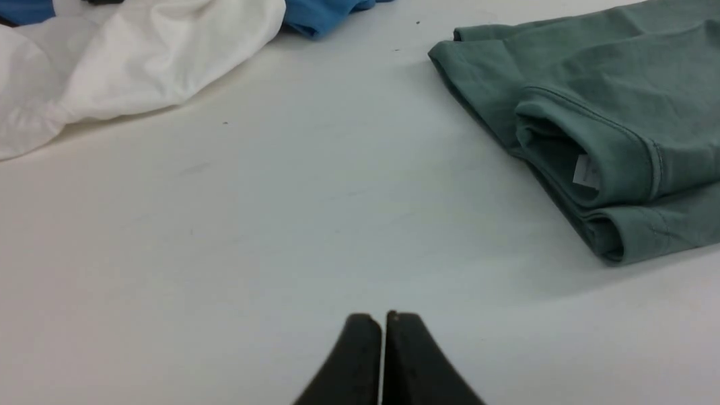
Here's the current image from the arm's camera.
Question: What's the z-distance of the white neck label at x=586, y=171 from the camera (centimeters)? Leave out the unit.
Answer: 29.4

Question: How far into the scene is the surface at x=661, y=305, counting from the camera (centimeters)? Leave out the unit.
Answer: 26.3

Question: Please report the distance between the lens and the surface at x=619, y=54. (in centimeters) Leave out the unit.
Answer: 35.1

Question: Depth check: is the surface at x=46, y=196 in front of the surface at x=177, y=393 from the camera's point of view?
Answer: no

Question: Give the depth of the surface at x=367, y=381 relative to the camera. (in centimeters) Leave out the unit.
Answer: 8.8

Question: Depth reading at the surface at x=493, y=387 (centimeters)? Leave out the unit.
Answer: 24.2

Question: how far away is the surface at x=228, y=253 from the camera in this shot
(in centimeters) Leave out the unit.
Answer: 31.6

